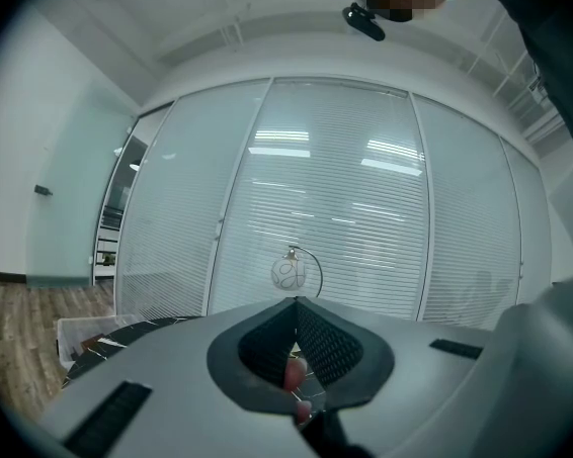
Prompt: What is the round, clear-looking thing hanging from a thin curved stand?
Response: A hanging globe ornament

Prompt: I want to know how far the surface at (252, 203) is from the camera. Answer in cm.
Response: 80.5

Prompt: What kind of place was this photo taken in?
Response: It is an indoor office-like room with glass partition walls and a wood-look floor.

Prompt: Distance of the blinds seen at (327, 163) from camera < 30 cm? Yes or no?
Response: No.

Prompt: i need the depth for the surface at (251, 138)
Answer in cm.
Response: 87.4

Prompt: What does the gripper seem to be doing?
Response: Reaching over a table

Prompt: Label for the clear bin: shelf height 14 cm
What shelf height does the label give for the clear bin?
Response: 14 cm

